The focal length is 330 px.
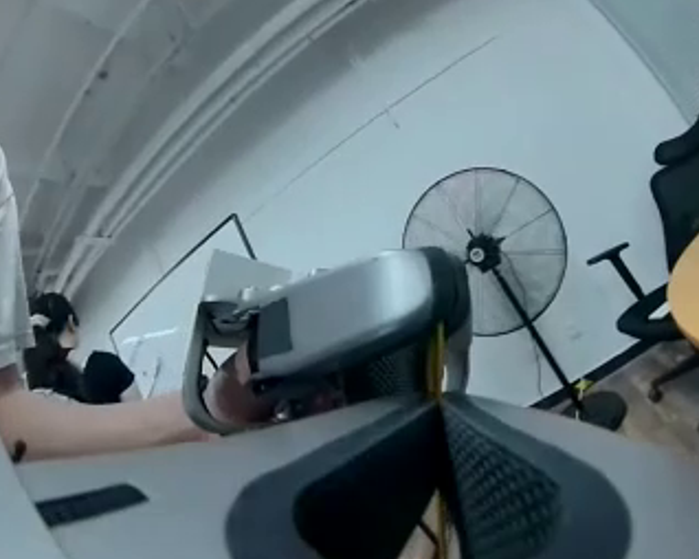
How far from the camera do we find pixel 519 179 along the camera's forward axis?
3.603ft

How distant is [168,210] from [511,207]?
2.82 m

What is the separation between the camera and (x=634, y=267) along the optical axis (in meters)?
1.36

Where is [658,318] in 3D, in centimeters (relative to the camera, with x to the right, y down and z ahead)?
(108.8, 18.4, 87.8)

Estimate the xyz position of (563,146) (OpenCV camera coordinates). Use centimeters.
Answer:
(113.8, -71.0, 144.5)

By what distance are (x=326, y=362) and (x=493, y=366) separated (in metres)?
1.91

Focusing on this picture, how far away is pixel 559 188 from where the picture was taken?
1.49 m

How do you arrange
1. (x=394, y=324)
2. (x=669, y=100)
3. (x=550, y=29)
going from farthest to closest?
(x=550, y=29), (x=669, y=100), (x=394, y=324)

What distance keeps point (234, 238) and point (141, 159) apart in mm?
1468

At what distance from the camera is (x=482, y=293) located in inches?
58.69

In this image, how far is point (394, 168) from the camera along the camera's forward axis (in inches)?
75.75

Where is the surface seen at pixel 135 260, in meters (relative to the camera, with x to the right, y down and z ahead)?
(-2.096, -0.129, 3.143)

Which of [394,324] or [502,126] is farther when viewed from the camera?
[502,126]

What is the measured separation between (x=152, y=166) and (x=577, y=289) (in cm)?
291.5

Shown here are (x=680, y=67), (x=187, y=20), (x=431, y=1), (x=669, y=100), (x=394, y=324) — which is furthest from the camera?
(x=187, y=20)

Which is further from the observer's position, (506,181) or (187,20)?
(187,20)

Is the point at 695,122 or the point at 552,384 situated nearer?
the point at 695,122

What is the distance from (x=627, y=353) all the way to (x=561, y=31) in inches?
77.00

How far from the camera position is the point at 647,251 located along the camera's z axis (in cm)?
130.5

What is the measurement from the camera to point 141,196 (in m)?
2.46

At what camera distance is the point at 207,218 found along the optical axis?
2.64 m

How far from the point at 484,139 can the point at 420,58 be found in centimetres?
70.3

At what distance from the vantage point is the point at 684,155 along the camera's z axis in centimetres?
95.0
